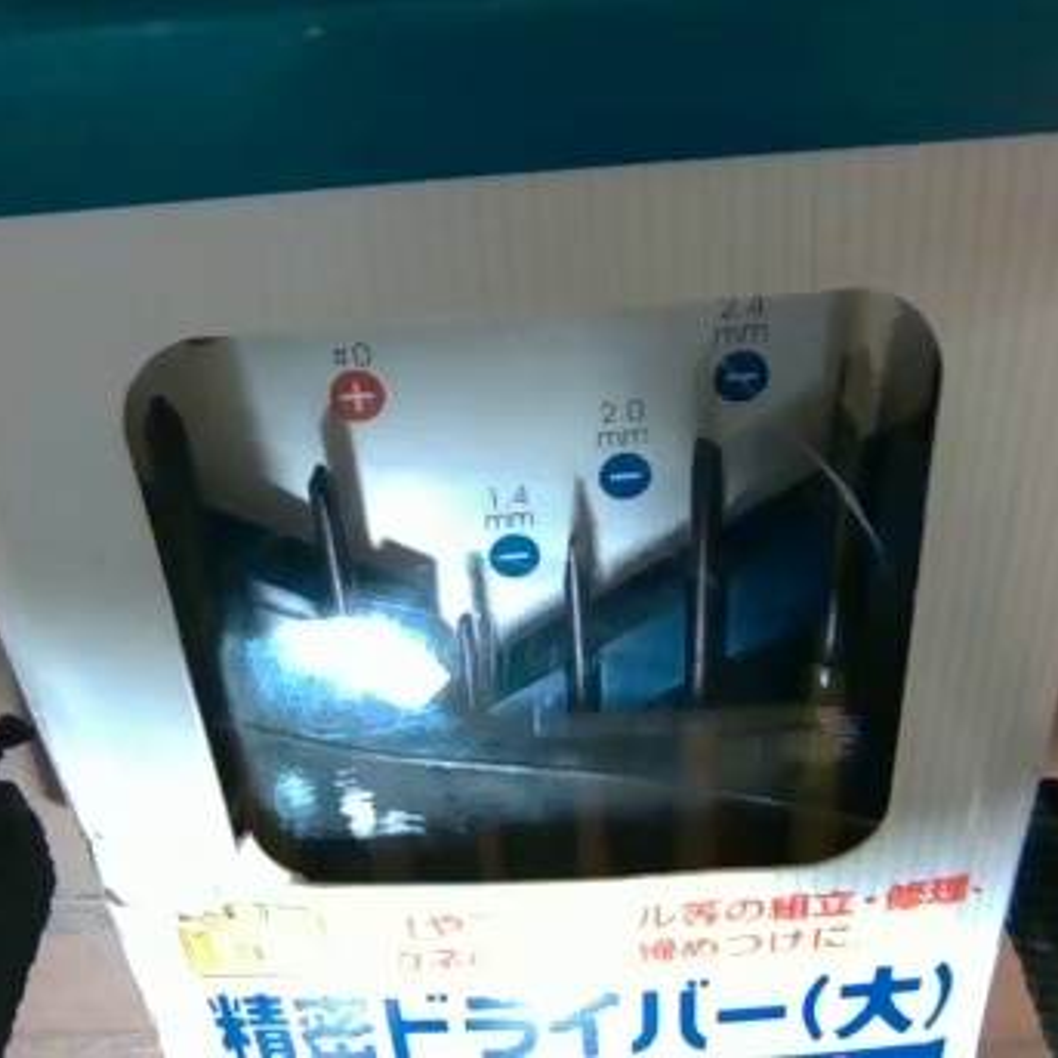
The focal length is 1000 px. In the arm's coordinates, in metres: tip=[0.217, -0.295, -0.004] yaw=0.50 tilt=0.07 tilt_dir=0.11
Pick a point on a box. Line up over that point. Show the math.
Box: pixel (596, 822)
Spot straight below the gripper: (513, 866)
Error right in the image: about 0.006 m
Error up in the image: about 0.016 m
Image right, in the arm's axes = (cos(yaw), sin(yaw)) = (cos(0.50), sin(0.50)) = (0.878, 0.479)
Image up, in the arm's axes = (-sin(yaw), cos(yaw)) = (-0.479, 0.878)
Move = error right * image right + error up * image up = 0.006 * (0.878, 0.479) + 0.016 * (-0.479, 0.878) = (-0.002, 0.017) m
Target = tip + move = (0.217, -0.295) + (-0.002, 0.017) = (0.215, -0.278) m
Distance to move = sqrt((-0.002)^2 + 0.017^2) = 0.017 m
Lined up before moving (within 0.02 m)? 0.017 < 0.02, so yes
